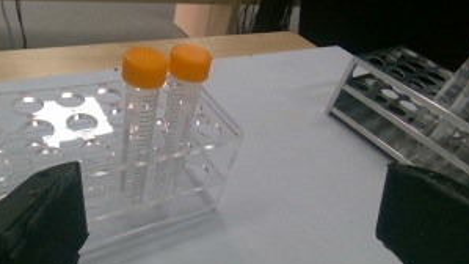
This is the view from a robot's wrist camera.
How far should the jaws open to grab the orange cap near x=146, y=62 (mm)?
Answer:
20 mm
Checking: how far is the orange cap near x=146, y=62 from my camera right now (mm)?
Answer:
153 mm
